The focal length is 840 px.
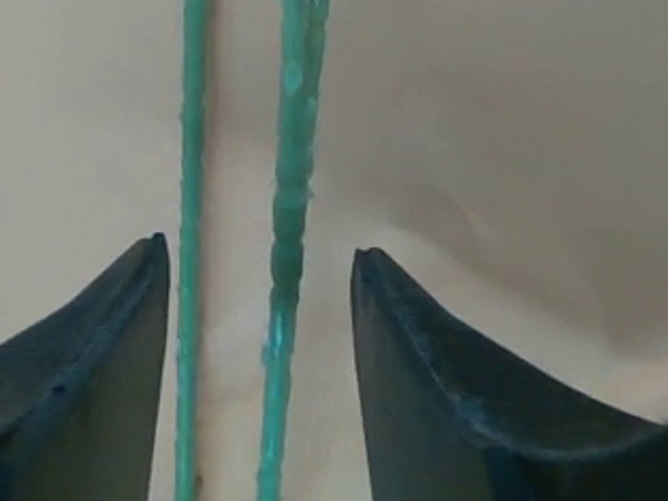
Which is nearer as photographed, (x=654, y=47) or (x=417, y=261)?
(x=654, y=47)

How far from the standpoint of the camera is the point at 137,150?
18.1 centimetres

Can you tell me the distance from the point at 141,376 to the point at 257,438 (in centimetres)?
7.8

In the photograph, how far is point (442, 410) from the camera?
0.08m

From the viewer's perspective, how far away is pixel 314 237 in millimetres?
169

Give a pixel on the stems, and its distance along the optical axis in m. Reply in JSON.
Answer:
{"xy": [287, 75], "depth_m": 0.162}

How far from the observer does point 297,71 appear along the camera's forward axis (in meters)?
0.16

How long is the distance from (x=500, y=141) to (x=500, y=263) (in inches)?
0.87

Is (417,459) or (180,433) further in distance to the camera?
(180,433)

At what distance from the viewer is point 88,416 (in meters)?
0.08

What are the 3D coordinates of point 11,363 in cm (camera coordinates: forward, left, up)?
(9.0, 3.5, -1.2)

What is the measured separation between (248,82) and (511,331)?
0.227ft

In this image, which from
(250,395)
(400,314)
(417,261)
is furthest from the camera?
(250,395)

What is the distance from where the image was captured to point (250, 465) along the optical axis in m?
0.19

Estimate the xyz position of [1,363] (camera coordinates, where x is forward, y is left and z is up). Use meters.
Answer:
(0.091, 0.036, -0.012)

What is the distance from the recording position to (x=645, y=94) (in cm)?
13.8

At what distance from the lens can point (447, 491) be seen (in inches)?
2.89

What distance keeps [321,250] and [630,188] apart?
5.9 cm
